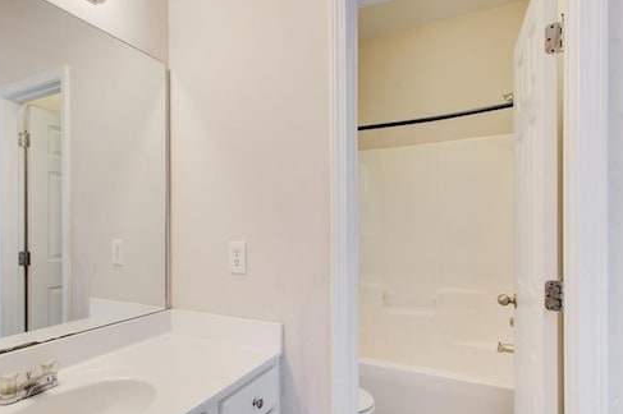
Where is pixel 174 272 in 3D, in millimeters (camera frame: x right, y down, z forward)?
(-562, 272, 1378)

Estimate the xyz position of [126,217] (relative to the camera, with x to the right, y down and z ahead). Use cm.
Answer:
(-71, 4, 129)

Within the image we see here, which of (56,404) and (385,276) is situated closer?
(56,404)

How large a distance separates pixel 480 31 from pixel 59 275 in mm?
2626

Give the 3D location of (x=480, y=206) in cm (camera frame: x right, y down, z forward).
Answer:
(110, 0, 235)

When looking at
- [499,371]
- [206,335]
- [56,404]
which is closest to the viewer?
[56,404]

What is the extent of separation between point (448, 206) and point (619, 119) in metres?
1.57

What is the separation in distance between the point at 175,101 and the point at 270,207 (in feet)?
2.07

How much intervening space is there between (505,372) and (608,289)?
5.43 ft

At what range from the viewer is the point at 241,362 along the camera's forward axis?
1.06 m

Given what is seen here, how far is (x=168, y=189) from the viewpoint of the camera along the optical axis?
1.39 meters

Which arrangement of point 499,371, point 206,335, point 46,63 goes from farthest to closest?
1. point 499,371
2. point 206,335
3. point 46,63

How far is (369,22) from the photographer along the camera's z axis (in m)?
2.41

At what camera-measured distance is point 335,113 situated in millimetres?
1120

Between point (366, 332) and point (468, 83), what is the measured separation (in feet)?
6.02

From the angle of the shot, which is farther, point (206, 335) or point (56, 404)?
point (206, 335)

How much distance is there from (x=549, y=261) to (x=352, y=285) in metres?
0.55

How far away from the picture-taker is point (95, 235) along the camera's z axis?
1.20 metres

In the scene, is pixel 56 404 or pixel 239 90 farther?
pixel 239 90

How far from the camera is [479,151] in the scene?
93.1 inches

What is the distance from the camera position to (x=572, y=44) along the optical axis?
935 mm

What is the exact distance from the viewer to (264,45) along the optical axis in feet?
4.13

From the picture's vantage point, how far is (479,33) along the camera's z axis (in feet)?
7.69
